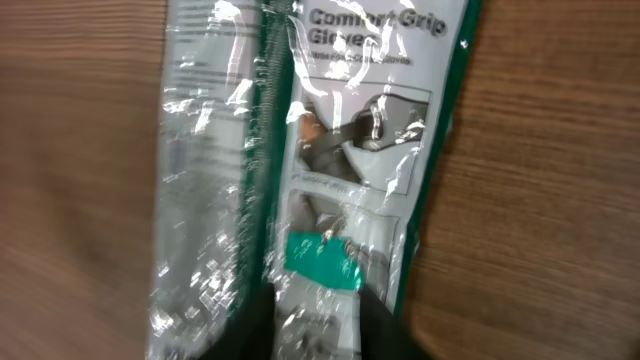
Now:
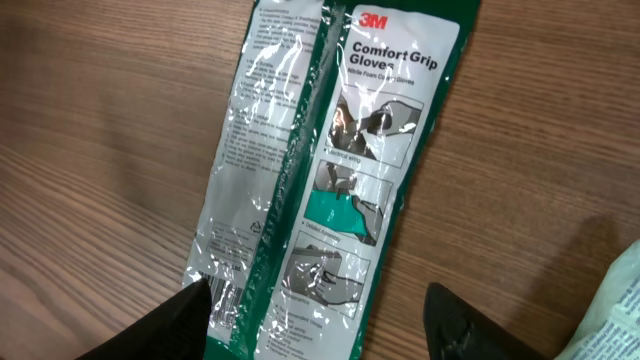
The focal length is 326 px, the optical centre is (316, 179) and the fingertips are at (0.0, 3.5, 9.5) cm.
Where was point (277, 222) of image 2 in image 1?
[249, 278]
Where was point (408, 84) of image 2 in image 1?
[403, 65]
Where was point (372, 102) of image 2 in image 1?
[351, 100]
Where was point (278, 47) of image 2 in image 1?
[210, 36]
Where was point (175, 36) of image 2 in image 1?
[91, 41]
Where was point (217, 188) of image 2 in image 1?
[168, 237]
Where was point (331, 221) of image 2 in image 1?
[320, 274]
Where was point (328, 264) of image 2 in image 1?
[324, 332]
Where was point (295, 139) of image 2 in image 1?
[253, 164]
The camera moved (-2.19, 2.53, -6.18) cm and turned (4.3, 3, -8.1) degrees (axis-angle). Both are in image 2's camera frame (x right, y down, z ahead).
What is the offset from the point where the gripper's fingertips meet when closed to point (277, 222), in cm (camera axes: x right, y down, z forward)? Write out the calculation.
In image 1: (249, 278)
Lens distortion: small
With the camera's turn undone = (249, 278) rotated by (-4.3, -3, 8.1) degrees = (213, 295)
Disparity in y = 295 - 222 = 73 px
Pixels from centre = 295 - 179 = 116 px
Depth = (focal length · move down - pixels from centre · move ahead) / disparity = (326 · 2.53 - 116 · (-6.18)) / 73 = (824.78 - (-716.88)) / 73 = 1541.66 / 73 = 21.1 cm
Right of the camera = (x - centre x) · depth / focal length = (277 - 316) · 21.1 / 326 = -2.5 cm
Down from the camera = (y - centre y) · depth / focal length = (222 - 179) · 21.1 / 326 = 2.8 cm
From the fingertips = (right, down, depth) - fingertips = (-2.5, 2.8, 21.1) - (0.0, 3.5, 9.5) = (-2.5, -0.7, 11.6) cm
If I closed now, would that point be between the fingertips? no
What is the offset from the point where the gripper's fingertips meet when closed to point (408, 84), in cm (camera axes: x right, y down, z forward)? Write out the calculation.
In image 1: (403, 65)
Lens distortion: small
With the camera's turn undone = (403, 65) rotated by (-4.3, -3, 8.1) degrees = (396, 105)
Disparity in y = 105 - 84 = 21 px
Pixels from centre = 105 - 179 = -74 px
Depth = (focal length · move down - pixels from centre · move ahead) / disparity = (326 · 2.53 - (-74) · (-6.18)) / 21 = (824.78 - 457.32) / 21 = 367.46 / 21 = 17.5 cm
Right of the camera = (x - centre x) · depth / focal length = (408 - 316) · 17.5 / 326 = 4.9 cm
Down from the camera = (y - centre y) · depth / focal length = (84 - 179) · 17.5 / 326 = -5.1 cm
From the fingertips = (right, down, depth) - fingertips = (4.9, -5.1, 17.5) - (0.0, 3.5, 9.5) = (4.9, -8.6, 8.0) cm
If I closed now, would that point be between the fingertips? no
